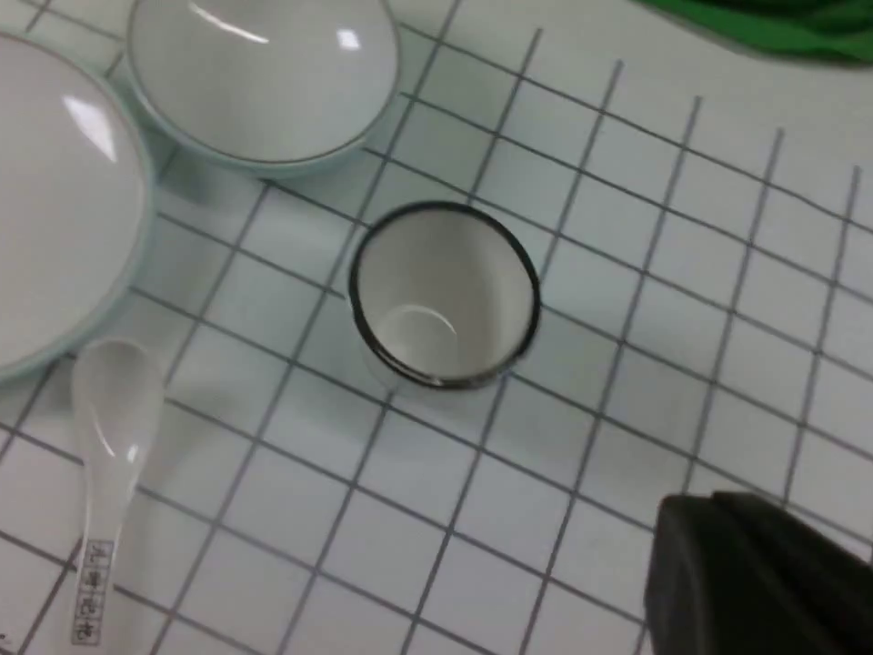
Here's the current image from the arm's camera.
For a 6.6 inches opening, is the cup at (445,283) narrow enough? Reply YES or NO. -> YES
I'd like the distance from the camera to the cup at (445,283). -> 36.9 centimeters
